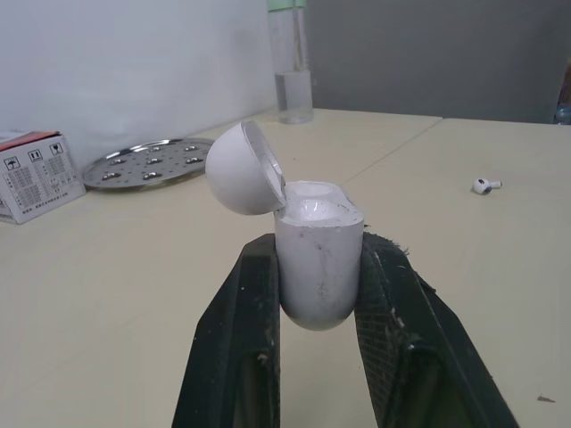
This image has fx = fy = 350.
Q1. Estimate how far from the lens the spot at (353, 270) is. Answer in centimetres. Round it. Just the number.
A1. 8

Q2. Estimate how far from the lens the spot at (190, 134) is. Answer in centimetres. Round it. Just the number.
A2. 71

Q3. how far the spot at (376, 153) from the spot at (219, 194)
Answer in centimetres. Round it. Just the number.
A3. 45

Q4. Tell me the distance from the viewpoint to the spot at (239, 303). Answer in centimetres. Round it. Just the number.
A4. 7

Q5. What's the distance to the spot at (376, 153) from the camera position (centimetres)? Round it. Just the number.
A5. 50

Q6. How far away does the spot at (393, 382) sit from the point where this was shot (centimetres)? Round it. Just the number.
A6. 6

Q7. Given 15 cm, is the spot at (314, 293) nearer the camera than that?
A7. Yep.

